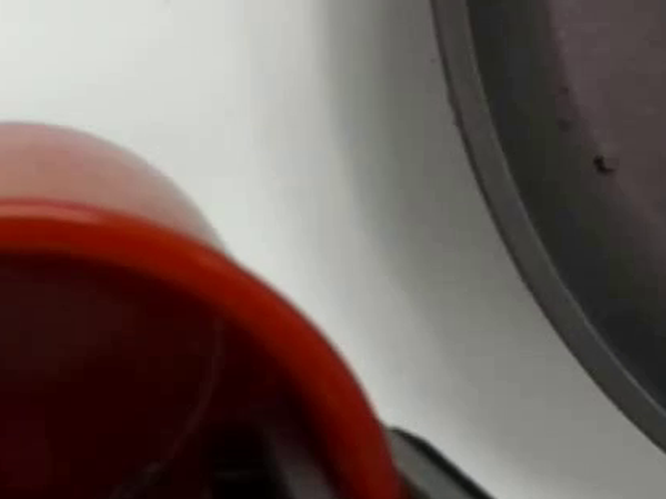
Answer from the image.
[request] how far away is the empty cup seen at column 16, row 374 from the camera in this shot
Measure in centimetres. Digits only.
[reply] 20.1
[request] Can you measure point column 111, row 313 to the empty cup seen at column 16, row 374, in centimetres? Digits only.
[reply] 2.0
[request] Can you tell how far point column 589, row 146 is from the camera, in centimetres? Digits only.
[reply] 29.9
[request] For the log: distance between point column 349, row 15 and point column 466, row 294, in centimetres? Digits only.
[reply] 7.4
[request] Please report how much more distance separates the camera from point column 504, row 329 than from point column 111, row 313. Measure in centimetres. Digits only.
[reply] 10.6
[request] Estimate the distance from the camera to point column 535, row 117. Measure in centimetres. Digits only.
[reply] 28.9
